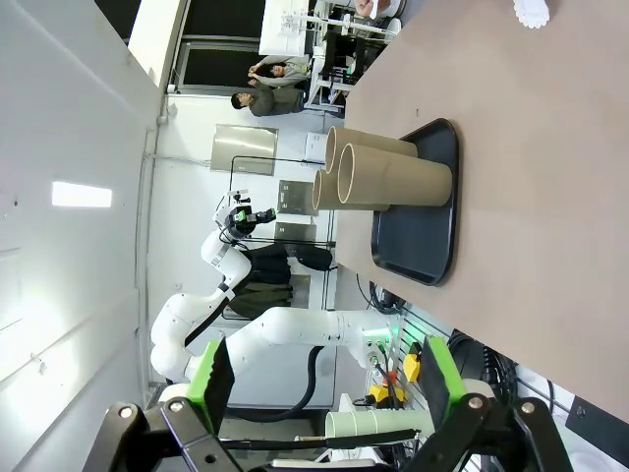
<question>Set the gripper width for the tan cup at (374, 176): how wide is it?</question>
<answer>0.071 metres.</answer>
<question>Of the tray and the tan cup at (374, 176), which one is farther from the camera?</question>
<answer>The tray.</answer>
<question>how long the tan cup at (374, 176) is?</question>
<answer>0.171 metres.</answer>
